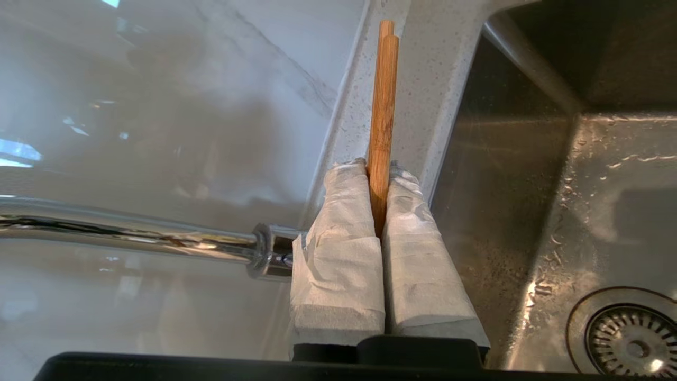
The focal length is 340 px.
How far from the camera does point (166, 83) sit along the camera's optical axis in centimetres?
26.9

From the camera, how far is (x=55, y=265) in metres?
0.248

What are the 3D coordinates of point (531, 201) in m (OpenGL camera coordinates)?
(0.222, -0.011, -0.395)

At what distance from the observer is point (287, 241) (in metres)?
0.274

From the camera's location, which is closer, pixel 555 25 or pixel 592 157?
pixel 555 25

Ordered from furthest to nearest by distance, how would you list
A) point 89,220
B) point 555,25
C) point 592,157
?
point 592,157 → point 555,25 → point 89,220

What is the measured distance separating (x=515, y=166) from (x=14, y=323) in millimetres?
457

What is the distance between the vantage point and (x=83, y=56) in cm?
23.8

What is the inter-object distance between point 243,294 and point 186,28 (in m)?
0.244

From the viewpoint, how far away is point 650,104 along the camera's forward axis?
0.360m

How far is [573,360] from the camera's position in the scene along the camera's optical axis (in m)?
0.371

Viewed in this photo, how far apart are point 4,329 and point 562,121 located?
557 millimetres

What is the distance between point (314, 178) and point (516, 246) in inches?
9.74

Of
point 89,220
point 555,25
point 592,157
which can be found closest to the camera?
point 89,220

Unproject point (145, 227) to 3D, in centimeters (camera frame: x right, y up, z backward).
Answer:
(-12.8, -2.3, -22.1)

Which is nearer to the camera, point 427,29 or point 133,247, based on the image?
point 133,247

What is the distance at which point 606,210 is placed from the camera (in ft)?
1.248

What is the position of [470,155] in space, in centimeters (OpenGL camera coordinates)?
(12.4, 3.5, -32.4)

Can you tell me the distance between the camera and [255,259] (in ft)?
0.865

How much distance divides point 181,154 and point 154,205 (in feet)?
0.155

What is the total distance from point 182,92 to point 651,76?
432 mm

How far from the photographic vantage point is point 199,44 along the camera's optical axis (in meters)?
0.277
